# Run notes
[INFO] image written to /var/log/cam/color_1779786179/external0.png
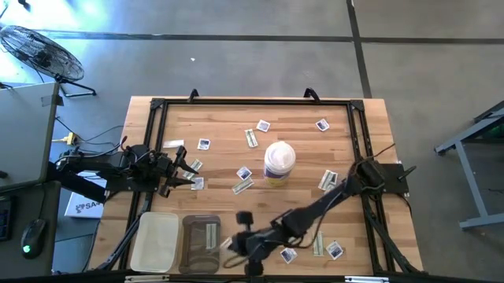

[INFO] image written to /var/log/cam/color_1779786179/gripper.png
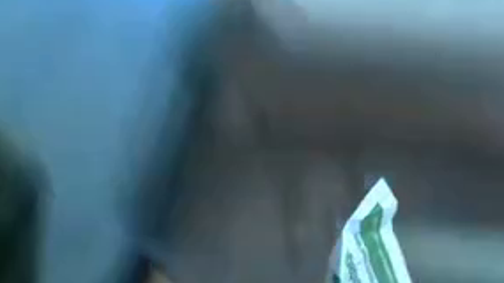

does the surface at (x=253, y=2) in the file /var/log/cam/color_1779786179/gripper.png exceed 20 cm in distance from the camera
yes
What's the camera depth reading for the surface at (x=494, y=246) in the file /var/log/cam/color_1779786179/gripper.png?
27.5 cm
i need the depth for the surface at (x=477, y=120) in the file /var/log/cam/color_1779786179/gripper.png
30.8 cm
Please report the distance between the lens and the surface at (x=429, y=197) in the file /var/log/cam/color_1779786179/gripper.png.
29.7 cm
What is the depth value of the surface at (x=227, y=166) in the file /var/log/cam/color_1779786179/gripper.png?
31.9 cm
